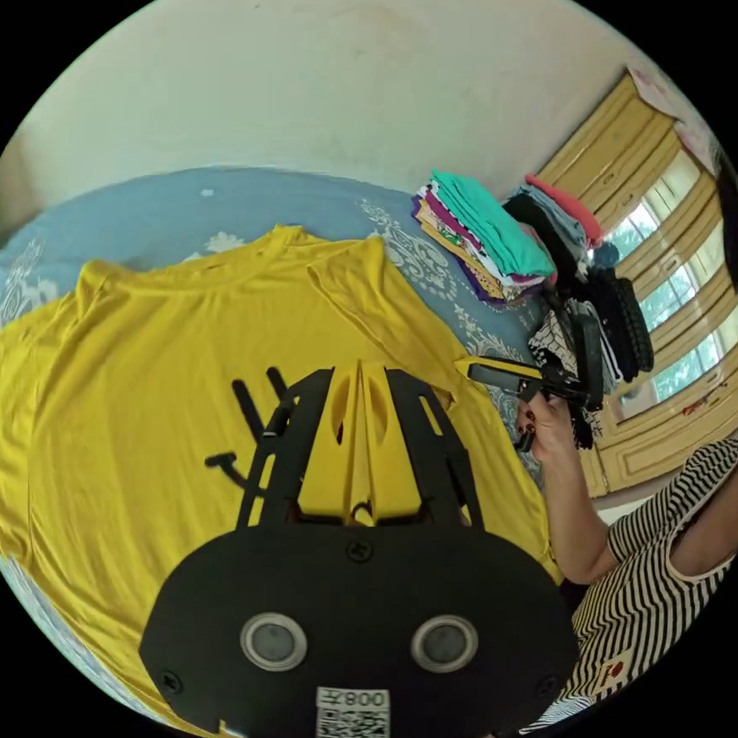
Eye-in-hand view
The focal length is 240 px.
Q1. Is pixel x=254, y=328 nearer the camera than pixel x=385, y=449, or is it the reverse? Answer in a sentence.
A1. Comparing pixel x=254, y=328 with pixel x=385, y=449, the nearer to the camera is pixel x=385, y=449.

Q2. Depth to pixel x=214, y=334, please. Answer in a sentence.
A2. Seen from the camera, pixel x=214, y=334 lies at a depth of 21.1 centimetres.

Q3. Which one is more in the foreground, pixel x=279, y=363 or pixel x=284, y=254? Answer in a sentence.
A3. Comparing how far pixel x=279, y=363 and pixel x=284, y=254 are from the camera, the nearer is pixel x=279, y=363.

